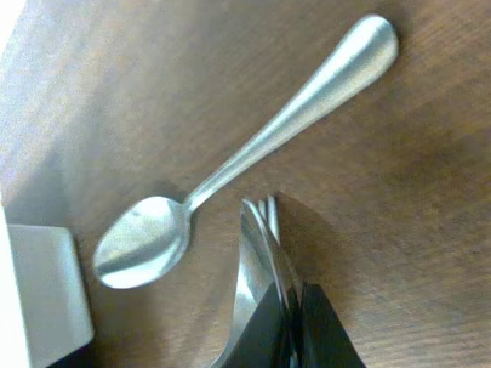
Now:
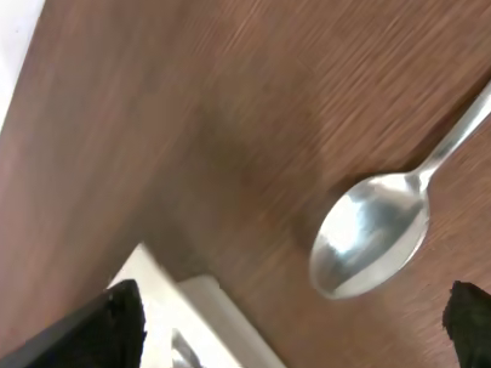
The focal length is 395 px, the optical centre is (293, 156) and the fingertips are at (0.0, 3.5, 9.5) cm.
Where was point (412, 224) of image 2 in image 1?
[166, 246]
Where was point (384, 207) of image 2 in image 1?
[154, 225]
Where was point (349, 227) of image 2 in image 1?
[129, 231]
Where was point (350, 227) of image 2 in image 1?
[129, 232]
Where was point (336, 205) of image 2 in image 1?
[130, 210]
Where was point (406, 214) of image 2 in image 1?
[167, 237]
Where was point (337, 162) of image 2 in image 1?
[153, 174]
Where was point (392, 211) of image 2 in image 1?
[157, 232]
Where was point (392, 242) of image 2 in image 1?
[150, 256]
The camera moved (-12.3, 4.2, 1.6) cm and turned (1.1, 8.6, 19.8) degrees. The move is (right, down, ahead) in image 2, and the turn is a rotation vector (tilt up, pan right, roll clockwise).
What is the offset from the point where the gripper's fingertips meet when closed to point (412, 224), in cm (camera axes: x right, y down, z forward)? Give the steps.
In image 1: (166, 246)
Lens distortion: small
Without the rotation = (166, 246) rotated by (-1.1, -8.6, -19.8) degrees = (140, 310)
Parallax in x = 140 - 412 = -272 px
Pixels from centre = 140 - 293 = -153 px
Depth = (focal length · move right - pixels from centre · move ahead) / parallax = (395 · (-12.3) - (-153) · 1.6) / (-272) = (-4858.5 - (-244.8)) / (-272) = -4613.7 / (-272) = 17.0 cm
Right of the camera = (x - centre x) · depth / focal length = (412 - 293) · 17.0 / 395 = 5.1 cm
Down from the camera = (y - centre y) · depth / focal length = (224 - 156) · 17.0 / 395 = 2.9 cm
Offset = (right, down, depth) - fingertips = (5.1, 2.9, 17.0) - (0.0, 3.5, 9.5) = (5.1, -0.6, 7.5) cm
Between the fingers? no
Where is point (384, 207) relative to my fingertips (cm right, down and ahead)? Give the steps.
In image 1: (154, 225)
Lens distortion: small
Without the rotation = (154, 225) rotated by (-1.1, -8.6, -19.8) degrees = (120, 294)
Parallax in x = 120 - 384 = -264 px
Pixels from centre = 120 - 293 = -173 px
Depth = (focal length · move right - pixels from centre · move ahead) / parallax = (395 · (-12.3) - (-173) · 1.6) / (-264) = (-4858.5 - (-276.8)) / (-264) = -4581.7 / (-264) = 17.4 cm
Right of the camera = (x - centre x) · depth / focal length = (384 - 293) · 17.4 / 395 = 4.0 cm
Down from the camera = (y - centre y) · depth / focal length = (207 - 156) · 17.4 / 395 = 2.2 cm
Offset = (right, down, depth) - fingertips = (4.0, 2.2, 17.4) - (0.0, 3.5, 9.5) = (4.0, -1.3, 7.9) cm
Between the fingers? no
